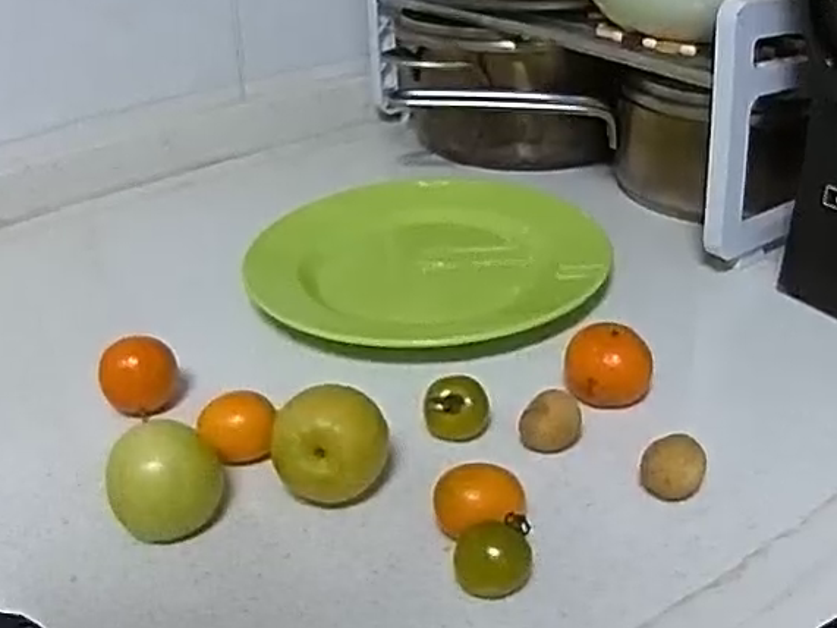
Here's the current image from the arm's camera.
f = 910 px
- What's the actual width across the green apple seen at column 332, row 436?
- approx. 1.9 inches
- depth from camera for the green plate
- approx. 22.1 inches
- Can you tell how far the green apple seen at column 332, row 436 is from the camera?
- approx. 14.1 inches
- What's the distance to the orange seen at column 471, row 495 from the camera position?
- approx. 13.6 inches
